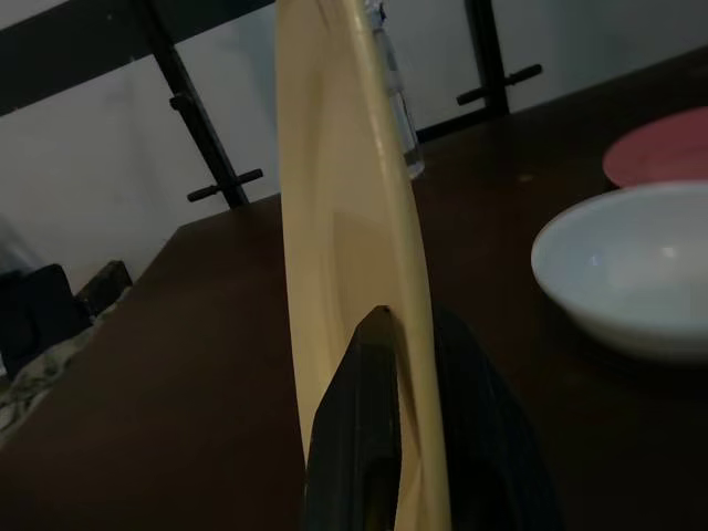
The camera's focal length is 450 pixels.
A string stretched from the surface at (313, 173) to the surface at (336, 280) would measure 4.4 cm.
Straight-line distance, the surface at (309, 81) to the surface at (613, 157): 37.5 cm.
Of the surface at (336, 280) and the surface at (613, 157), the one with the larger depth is the surface at (613, 157).
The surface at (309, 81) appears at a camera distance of 15.6 cm.
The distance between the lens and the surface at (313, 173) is 18.0 cm.
